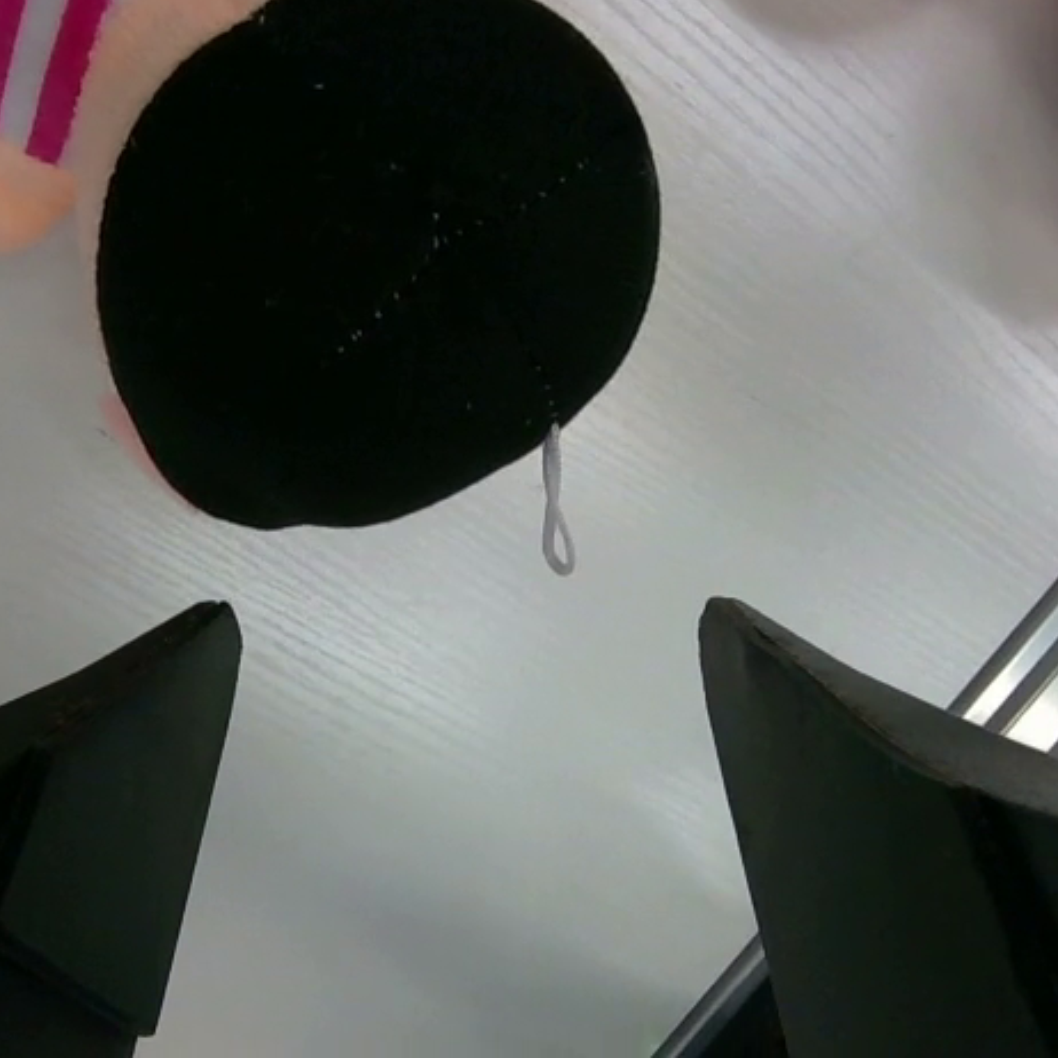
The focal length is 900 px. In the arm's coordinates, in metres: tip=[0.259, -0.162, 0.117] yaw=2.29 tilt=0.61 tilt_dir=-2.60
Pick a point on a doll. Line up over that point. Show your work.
Doll: pixel (381, 234)
Where the gripper would land: (423, 479)
Gap right in the image ≈ -0.012 m
Gap up in the image ≈ 0.062 m
Image right, in the arm's axes = (cos(yaw), sin(yaw)) = (cos(2.29), sin(2.29)) = (-0.659, 0.752)
Image up, in the arm's axes = (-sin(yaw), cos(yaw)) = (-0.752, -0.659)
Move = gap right × image right + gap up × image up = -0.012 × (-0.659, 0.752) + 0.062 × (-0.752, -0.659) = (-0.039, -0.050) m
New position = tip + move = (0.259, -0.162) + (-0.039, -0.050) = (0.220, -0.212) m
Distance to move = √((-0.039)² + (-0.050)²) = 0.063 m
Lined up before the move (within 0.02 m)? 0.063 ≥ 0.02, so no
